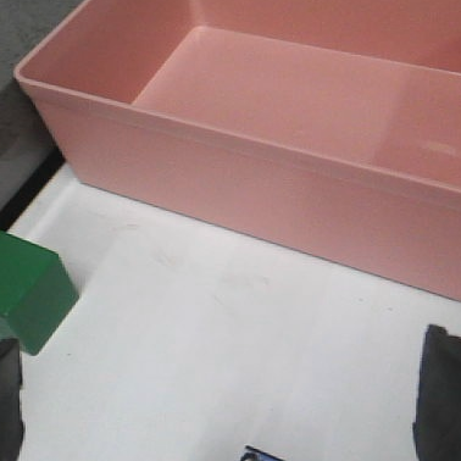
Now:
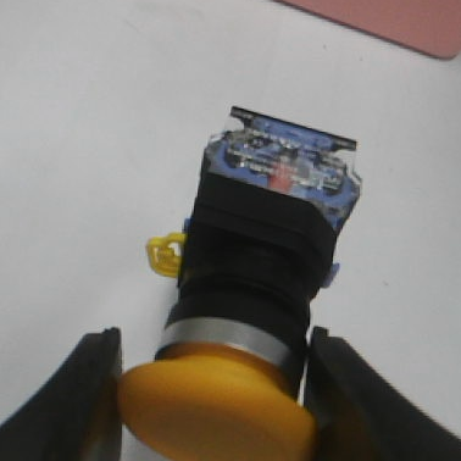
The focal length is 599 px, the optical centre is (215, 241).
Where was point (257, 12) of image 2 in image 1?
[310, 274]
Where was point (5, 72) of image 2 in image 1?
[133, 350]
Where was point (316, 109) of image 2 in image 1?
[345, 360]
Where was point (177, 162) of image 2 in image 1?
[234, 414]
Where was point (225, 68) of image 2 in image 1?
[278, 329]
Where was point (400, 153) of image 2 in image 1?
[410, 397]
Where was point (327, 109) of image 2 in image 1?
[354, 359]
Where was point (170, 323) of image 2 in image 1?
out of view
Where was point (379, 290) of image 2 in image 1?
out of view
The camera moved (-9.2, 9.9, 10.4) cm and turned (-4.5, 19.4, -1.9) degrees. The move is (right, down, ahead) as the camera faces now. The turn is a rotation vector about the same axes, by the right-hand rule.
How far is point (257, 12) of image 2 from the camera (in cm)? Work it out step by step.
Match in image 1: (310, 274)
Lens distortion: small
Without the rotation = (310, 274) rotated by (4.5, -19.4, 1.9) degrees = (105, 226)
Parallax in y = 226 - 12 = 214 px
Pixels from centre = 226 - 241 = -15 px
Depth = (focal length * move down - pixels from centre * move ahead) / parallax = (599 * 9.9 - (-15) * 10.4) / 214 = (5930.1 - (-156)) / 214 = 6086.1 / 214 = 28.4 cm
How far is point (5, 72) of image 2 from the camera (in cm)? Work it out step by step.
Match in image 1: (133, 350)
Lens distortion: small
Without the rotation = (133, 350) rotated by (4.5, -19.4, 1.9) degrees = (-94, 304)
Parallax in y = 304 - 72 = 232 px
Pixels from centre = 304 - 241 = 63 px
Depth = (focal length * move down - pixels from centre * move ahead) / parallax = (599 * 9.9 - 63 * 10.4) / 232 = (5930.1 - 655.2) / 232 = 5274.9 / 232 = 22.7 cm
